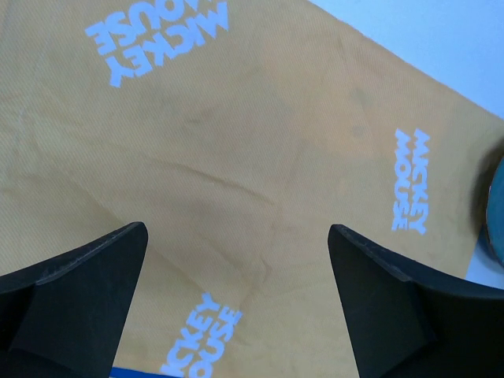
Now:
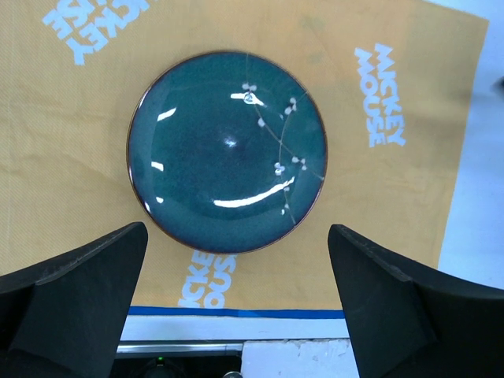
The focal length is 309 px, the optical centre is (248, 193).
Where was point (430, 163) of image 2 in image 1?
[444, 256]
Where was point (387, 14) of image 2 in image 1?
[432, 104]
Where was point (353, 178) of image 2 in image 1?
hidden
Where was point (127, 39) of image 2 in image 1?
[173, 71]
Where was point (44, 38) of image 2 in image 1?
[82, 50]
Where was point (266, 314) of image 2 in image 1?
out of view
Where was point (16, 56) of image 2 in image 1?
[45, 62]
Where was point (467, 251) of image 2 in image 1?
hidden
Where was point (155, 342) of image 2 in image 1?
out of view
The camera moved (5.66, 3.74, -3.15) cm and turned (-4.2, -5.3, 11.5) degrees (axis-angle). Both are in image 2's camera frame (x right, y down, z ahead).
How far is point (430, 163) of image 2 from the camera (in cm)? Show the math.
Same point in image 1: (444, 256)
Lens distortion: small
With the camera's turn undone = (444, 256) rotated by (4.2, 5.3, -11.5) degrees = (492, 191)
Disparity in x = 492 - 430 = 62 px
Pixels from centre = 492 - 248 = 244 px
Depth = (focal length × move right - pixels from centre × move ahead) / disparity = (309 × 5.66 - 244 × (-3.15)) / 62 = (1748.94 - (-768.6)) / 62 = 2517.54 / 62 = 40.6 cm
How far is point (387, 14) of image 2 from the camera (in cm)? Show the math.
Same point in image 1: (432, 104)
Lens distortion: small
With the camera's turn undone = (432, 104) rotated by (4.2, 5.3, -11.5) degrees = (453, 31)
Disparity in x = 453 - 387 = 66 px
Pixels from centre = 453 - 248 = 205 px
Depth = (focal length × move right - pixels from centre × move ahead) / disparity = (309 × 5.66 - 205 × (-3.15)) / 66 = (1748.94 - (-645.75)) / 66 = 2394.69 / 66 = 36.3 cm
